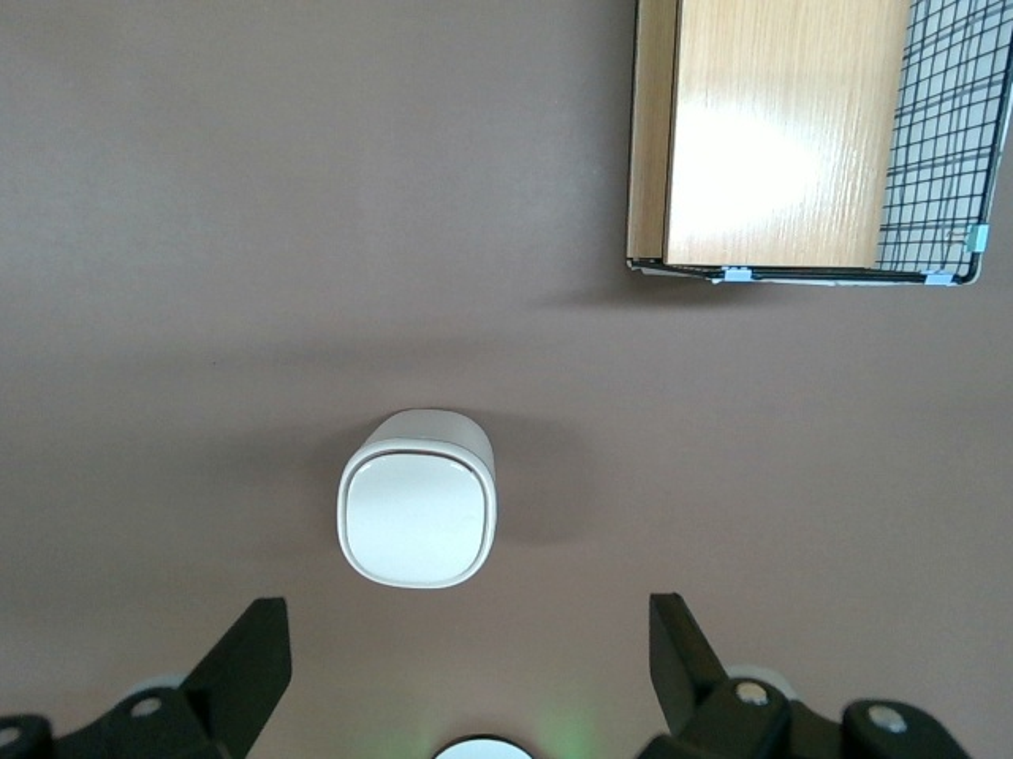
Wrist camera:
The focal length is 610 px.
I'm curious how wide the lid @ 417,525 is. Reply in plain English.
To fit around the lid @ 417,525, the fingers should spread 0.128 m.
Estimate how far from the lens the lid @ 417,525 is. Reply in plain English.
From the viewpoint of this photo, the lid @ 417,525 is 0.512 m away.
